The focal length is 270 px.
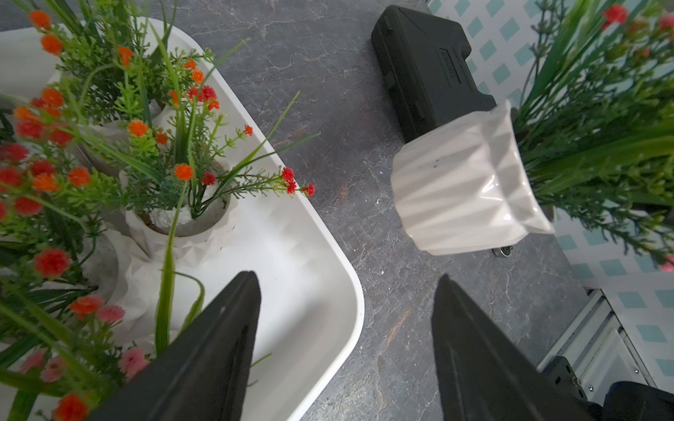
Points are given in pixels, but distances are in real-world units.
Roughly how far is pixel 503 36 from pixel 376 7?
27.4 cm

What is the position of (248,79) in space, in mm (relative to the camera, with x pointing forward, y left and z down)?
(342, 116, -161)

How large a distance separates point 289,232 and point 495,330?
0.696 feet

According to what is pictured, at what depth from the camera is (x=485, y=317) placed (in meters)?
0.075

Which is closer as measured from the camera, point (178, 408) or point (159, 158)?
point (178, 408)

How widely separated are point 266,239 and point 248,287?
19.5 centimetres

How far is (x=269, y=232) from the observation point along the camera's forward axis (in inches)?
10.81

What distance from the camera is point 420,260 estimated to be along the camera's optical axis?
38.0 centimetres

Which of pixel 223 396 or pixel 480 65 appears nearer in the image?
pixel 223 396

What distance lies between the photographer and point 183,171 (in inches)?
5.55

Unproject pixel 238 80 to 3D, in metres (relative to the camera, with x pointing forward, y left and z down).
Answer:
(0.334, 0.128, -0.157)

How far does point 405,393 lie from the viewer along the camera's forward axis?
30.7 cm

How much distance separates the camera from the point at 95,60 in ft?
0.471

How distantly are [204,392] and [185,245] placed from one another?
0.506 feet

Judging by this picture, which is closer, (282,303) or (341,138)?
(282,303)

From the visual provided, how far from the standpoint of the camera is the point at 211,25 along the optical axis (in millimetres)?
342

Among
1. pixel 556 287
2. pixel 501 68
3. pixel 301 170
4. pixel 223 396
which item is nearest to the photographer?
pixel 223 396

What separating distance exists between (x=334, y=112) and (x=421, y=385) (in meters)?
0.351

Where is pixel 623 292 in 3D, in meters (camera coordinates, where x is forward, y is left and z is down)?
(0.531, -0.530, 0.144)

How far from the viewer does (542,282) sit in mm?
491

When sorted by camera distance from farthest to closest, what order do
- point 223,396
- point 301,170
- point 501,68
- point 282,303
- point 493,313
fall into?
1. point 501,68
2. point 493,313
3. point 301,170
4. point 282,303
5. point 223,396

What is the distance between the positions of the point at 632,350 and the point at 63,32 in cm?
85.3

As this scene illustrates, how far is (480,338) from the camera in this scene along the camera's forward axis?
0.230ft
